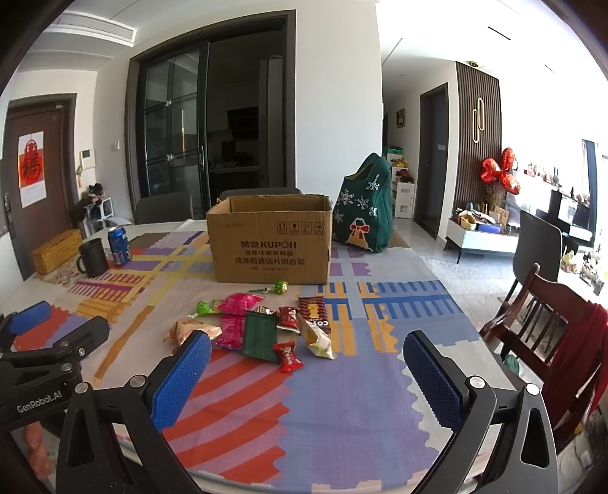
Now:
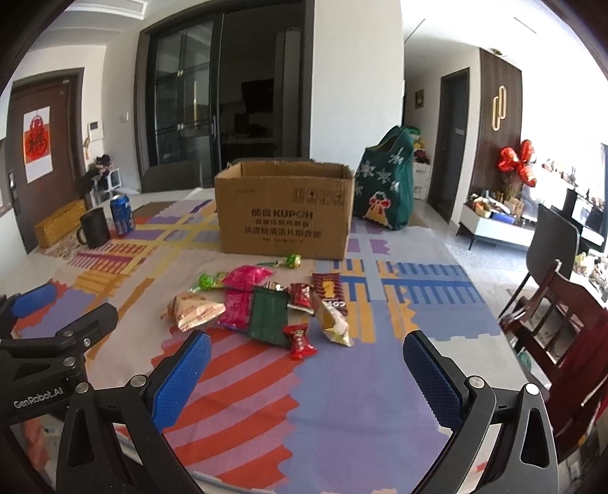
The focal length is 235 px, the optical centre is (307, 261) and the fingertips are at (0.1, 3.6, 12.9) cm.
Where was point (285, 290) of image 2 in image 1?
[274, 314]
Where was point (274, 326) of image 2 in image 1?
[265, 345]
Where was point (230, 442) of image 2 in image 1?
[230, 444]
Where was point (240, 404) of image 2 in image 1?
[238, 411]
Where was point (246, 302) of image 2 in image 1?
[239, 325]
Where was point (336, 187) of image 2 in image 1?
[315, 219]
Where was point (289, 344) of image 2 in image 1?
[279, 359]
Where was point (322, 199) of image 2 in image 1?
[304, 230]
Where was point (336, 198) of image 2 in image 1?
[316, 228]
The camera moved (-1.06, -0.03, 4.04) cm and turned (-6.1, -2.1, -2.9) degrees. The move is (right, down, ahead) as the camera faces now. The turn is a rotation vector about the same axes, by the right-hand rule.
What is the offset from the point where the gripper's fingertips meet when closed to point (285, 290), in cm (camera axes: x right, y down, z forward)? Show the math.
Same point in image 1: (274, 314)
Lens distortion: small
Without the rotation = (274, 314) rotated by (6.1, 2.1, 2.9) degrees = (281, 287)
Disparity in x = 281 - 285 = -4 px, too small to triangulate
Depth ≈ 32.7 cm
Right of the camera = (x - centre x) * depth / focal length = (285 - 307) * 32.7 / 235 = -3.1 cm
Down from the camera = (y - centre y) * depth / focal length = (290 - 261) * 32.7 / 235 = 4.0 cm
From the fingertips = (right, down, depth) - fingertips = (-3.1, 4.0, 32.7) - (0.1, 3.6, 12.9) = (-3.2, 0.4, 19.8) cm
Between the fingers? no
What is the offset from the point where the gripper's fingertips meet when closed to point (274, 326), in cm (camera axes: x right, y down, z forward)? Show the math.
Same point in image 1: (265, 345)
Lens distortion: too large to triangulate
Depth ≈ 27.5 cm
Right of the camera ≈ -4.0 cm
Down from the camera ≈ 7.9 cm
From the fingertips = (right, down, depth) - fingertips = (-4.0, 7.9, 27.5) - (0.1, 3.6, 12.9) = (-4.1, 4.3, 14.6) cm
Between the fingers? no
